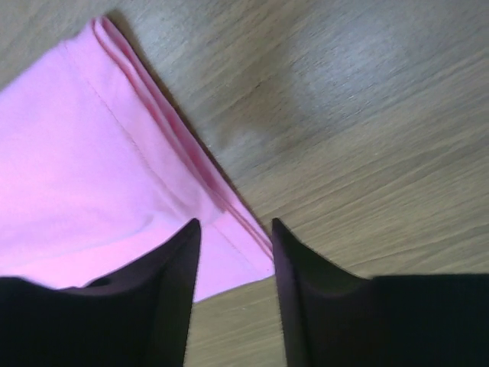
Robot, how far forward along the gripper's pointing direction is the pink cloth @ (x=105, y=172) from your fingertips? Approximately 4.6cm.
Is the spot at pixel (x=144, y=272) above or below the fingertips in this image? Below.
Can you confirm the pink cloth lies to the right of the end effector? nope
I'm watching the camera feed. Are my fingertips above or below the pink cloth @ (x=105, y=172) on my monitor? Below.
